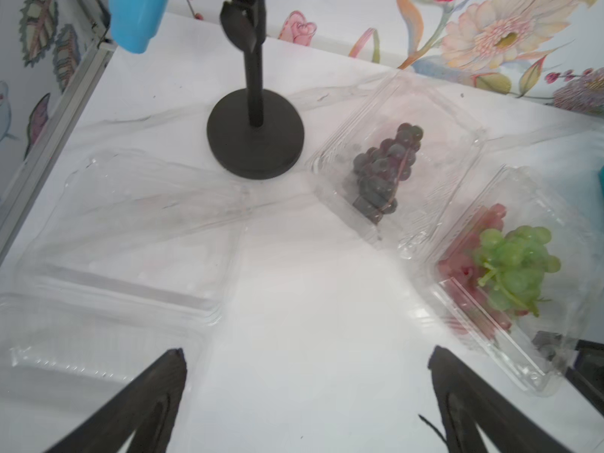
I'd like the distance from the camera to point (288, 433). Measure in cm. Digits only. 21.9
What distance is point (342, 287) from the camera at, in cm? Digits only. 26.0
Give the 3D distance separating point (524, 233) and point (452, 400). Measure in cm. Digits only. 23.0
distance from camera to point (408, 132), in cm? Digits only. 27.3
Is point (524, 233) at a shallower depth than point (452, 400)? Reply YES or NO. NO
